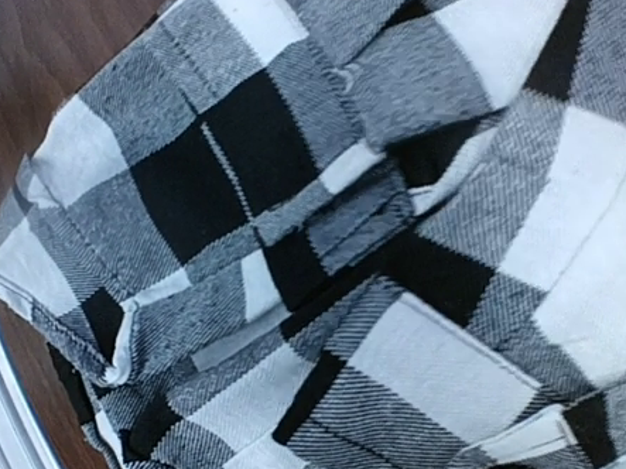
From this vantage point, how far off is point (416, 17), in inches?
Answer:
4.5 inches
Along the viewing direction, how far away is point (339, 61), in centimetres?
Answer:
12.0 centimetres
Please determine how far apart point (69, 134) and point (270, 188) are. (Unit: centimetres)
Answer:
7.9 centimetres
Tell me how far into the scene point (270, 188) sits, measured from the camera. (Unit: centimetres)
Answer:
13.1 centimetres
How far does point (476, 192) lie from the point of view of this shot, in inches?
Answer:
3.8 inches
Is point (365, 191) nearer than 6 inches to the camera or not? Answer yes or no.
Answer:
Yes
